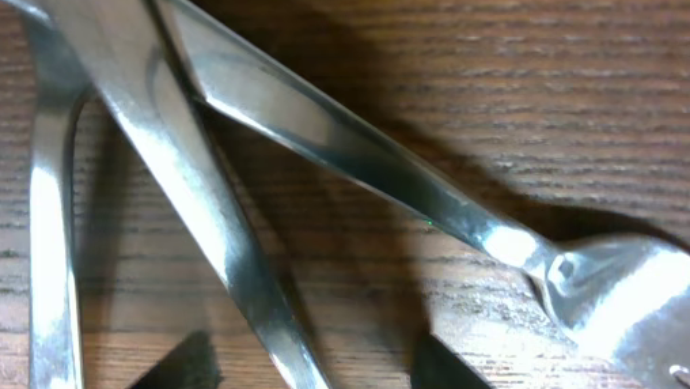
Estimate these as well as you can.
The camera sees the point at (37, 297) at a depth of 9.4 cm.
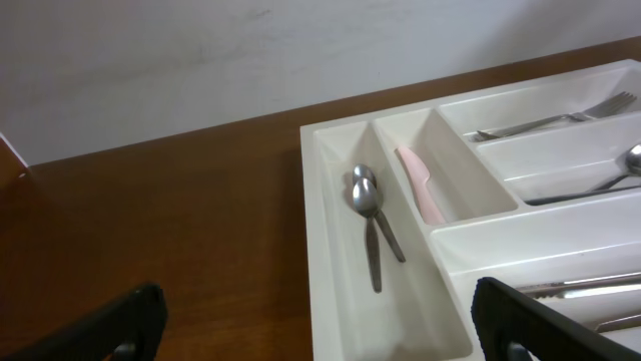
The camera sees the point at (105, 337) at a depth of 7.0 cm.
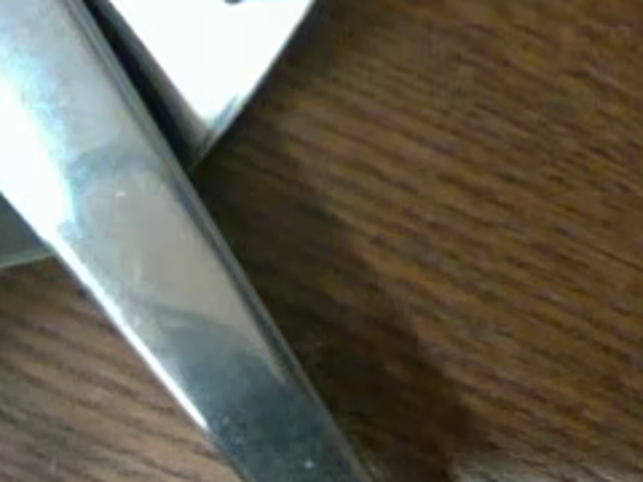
The camera sees the point at (588, 178) at a depth of 8.2 cm.
